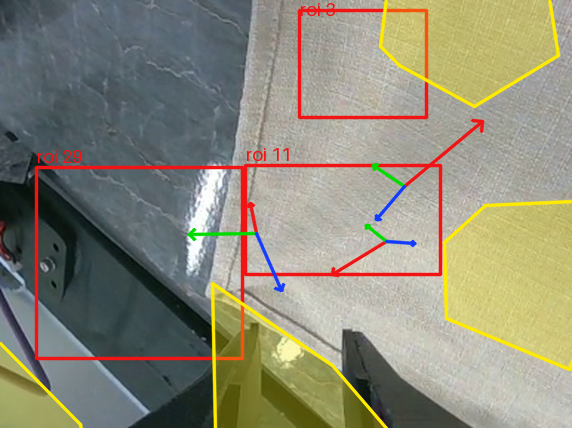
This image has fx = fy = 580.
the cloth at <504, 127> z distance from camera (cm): 18.7
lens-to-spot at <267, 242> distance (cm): 27.7
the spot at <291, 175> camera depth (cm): 25.1
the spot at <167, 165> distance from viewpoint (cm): 30.3
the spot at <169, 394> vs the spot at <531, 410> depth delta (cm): 17.6
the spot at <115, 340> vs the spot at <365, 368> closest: spot at <365, 368>
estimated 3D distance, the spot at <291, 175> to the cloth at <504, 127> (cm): 9.4
